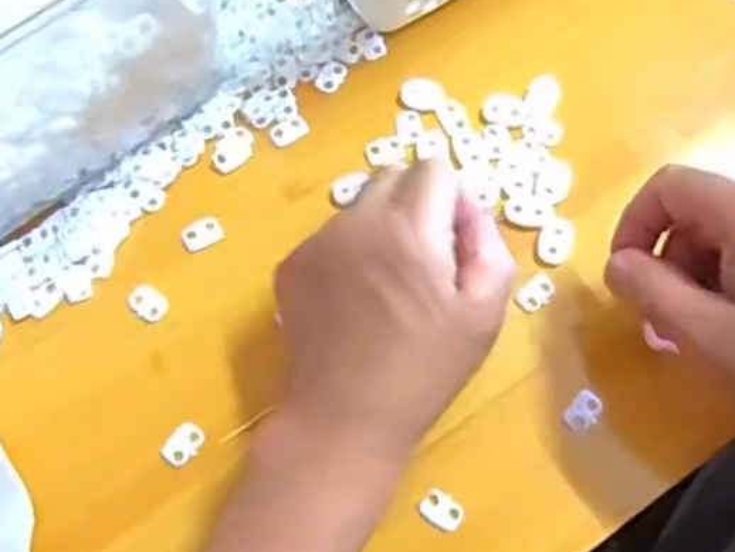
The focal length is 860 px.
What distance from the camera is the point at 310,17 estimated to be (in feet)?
1.51

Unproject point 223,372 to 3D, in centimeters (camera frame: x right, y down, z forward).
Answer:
(-6.8, 4.5, 40.8)

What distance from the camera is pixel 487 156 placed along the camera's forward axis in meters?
0.43

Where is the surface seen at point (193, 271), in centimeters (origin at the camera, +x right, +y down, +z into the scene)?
(-8.5, -0.2, 42.1)

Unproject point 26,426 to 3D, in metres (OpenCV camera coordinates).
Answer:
(-0.150, 0.066, 0.383)

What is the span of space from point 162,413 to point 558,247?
20.2 cm

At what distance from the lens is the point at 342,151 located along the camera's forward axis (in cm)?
44.0

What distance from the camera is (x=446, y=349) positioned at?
34.1 cm

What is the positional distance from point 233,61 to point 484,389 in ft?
0.70

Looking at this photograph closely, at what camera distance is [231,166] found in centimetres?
43.8

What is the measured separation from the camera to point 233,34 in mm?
456

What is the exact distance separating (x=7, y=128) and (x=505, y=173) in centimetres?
23.9

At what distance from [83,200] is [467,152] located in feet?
0.64

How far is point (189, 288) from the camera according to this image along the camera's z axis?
0.42 metres

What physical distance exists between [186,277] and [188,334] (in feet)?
0.09

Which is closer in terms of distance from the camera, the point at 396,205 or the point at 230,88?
the point at 396,205

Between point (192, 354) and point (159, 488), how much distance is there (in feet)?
0.20

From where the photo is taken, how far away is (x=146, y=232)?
429 millimetres

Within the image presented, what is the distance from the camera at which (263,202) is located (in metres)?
0.43

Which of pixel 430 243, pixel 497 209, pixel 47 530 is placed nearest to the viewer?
pixel 430 243

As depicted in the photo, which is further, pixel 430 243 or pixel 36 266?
pixel 36 266

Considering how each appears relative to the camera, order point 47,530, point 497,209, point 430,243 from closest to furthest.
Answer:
point 430,243 → point 47,530 → point 497,209

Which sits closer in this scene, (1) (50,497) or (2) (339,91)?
(1) (50,497)
